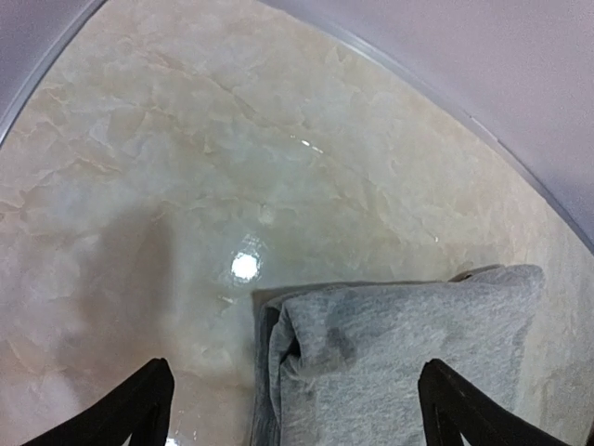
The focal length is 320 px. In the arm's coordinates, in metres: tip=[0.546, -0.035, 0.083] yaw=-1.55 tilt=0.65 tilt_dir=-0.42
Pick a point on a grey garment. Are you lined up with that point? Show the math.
Grey garment: pixel (343, 350)
Where the gripper would land, going straight down: (250, 331)
Error right in the picture ~ 0.038 m
Error up in the picture ~ -0.004 m
Picture right, in the arm's axes = (cos(yaw), sin(yaw)) = (cos(-1.55), sin(-1.55)) = (0.021, -1.000)
Picture up, in the arm's axes = (-sin(yaw), cos(yaw)) = (1.000, 0.021)
Move = error right * picture right + error up * picture up = 0.038 * (0.021, -1.000) + (-0.004) * (1.000, 0.021) = (-0.003, -0.038) m
Target = tip + move = (0.546, -0.035) + (-0.003, -0.038) = (0.543, -0.073) m
Length of the move = sqrt((-0.003)**2 + (-0.038)**2) = 0.038 m
Lined up (within 0.02 m)? 0.038 >= 0.02, so no
